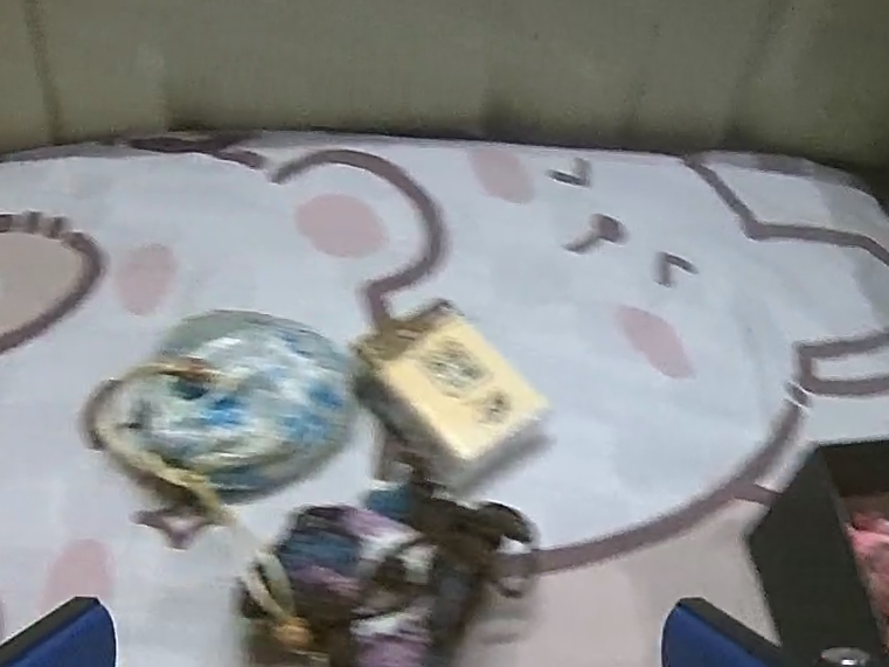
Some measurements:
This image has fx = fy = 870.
1. If a text caption were centered exactly between the dark purple patterned pouch at (377, 604) and the round blue-and-white pouch at (238, 412), on which side of the caption would the dark purple patterned pouch at (377, 604) be: right or left?
right
2. Hauling the round blue-and-white pouch at (238, 412) over to the dark purple patterned pouch at (377, 604), which side of the round blue-and-white pouch at (238, 412) is the trailing side, left or right?
left
